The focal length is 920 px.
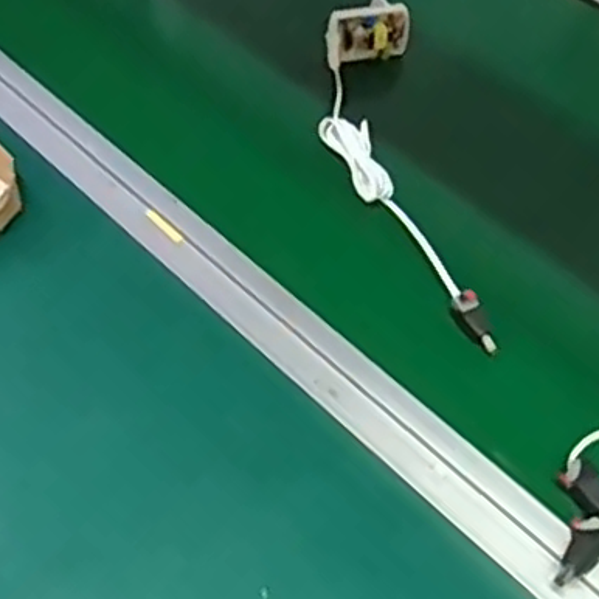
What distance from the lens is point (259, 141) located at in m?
0.98

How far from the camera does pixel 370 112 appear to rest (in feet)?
3.51

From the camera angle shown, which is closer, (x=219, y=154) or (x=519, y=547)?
(x=519, y=547)

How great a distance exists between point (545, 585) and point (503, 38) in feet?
2.38

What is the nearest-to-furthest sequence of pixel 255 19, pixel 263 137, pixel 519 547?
1. pixel 519 547
2. pixel 263 137
3. pixel 255 19

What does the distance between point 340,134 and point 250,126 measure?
0.38 metres

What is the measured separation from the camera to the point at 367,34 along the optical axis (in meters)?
0.69

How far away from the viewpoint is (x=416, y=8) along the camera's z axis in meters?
1.01

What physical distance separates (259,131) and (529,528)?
0.63 metres

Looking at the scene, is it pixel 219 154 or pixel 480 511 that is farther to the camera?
pixel 219 154

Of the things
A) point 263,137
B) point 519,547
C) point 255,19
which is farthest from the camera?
point 255,19

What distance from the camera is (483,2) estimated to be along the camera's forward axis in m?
0.99

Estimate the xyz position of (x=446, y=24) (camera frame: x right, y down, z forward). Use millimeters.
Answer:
(162, -305, 1008)

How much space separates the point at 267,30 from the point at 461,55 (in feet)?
0.75

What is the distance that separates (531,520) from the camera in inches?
18.00

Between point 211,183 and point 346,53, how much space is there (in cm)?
34.1

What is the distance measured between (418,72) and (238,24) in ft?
0.74

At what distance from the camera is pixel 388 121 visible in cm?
107.6

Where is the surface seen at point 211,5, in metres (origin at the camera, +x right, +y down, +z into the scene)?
(-0.105, -0.354, 1.116)

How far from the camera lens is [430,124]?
1.06 m

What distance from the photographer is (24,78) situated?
743 mm

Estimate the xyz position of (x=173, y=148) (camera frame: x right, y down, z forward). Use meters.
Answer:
(-0.137, -0.164, 1.010)
